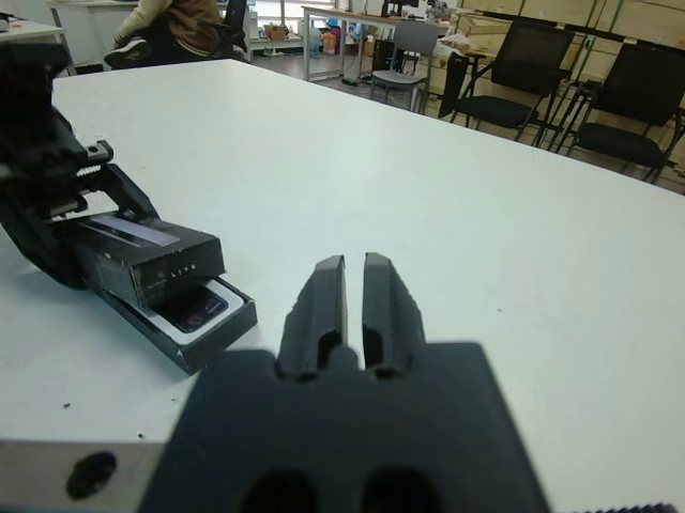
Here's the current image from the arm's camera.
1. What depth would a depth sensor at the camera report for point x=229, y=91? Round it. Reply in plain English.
Point x=229, y=91 appears at a camera distance of 64cm.
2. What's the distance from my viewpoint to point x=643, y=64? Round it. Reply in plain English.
Point x=643, y=64 lies at roughly 165cm from the camera.
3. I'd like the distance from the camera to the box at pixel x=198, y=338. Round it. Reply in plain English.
From where the picture was taken, the box at pixel x=198, y=338 is about 17cm away.
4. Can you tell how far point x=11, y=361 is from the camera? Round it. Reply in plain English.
Looking through the camera, point x=11, y=361 is about 17cm away.
